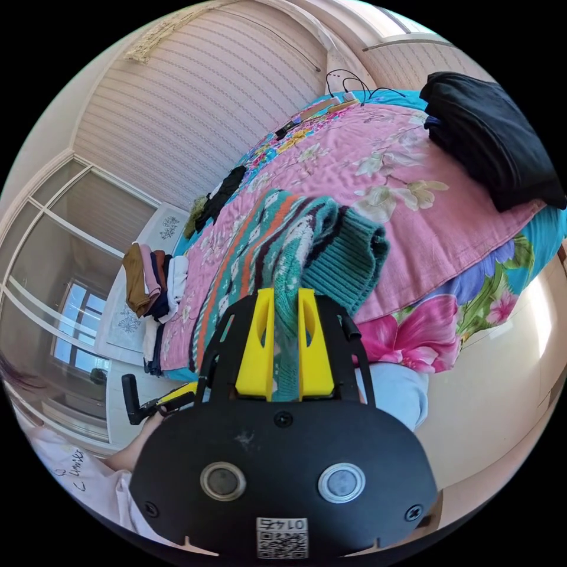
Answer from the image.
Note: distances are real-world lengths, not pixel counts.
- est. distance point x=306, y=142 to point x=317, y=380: 83.6 cm.
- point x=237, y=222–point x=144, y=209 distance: 213.4 cm.
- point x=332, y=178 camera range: 34.4 cm.
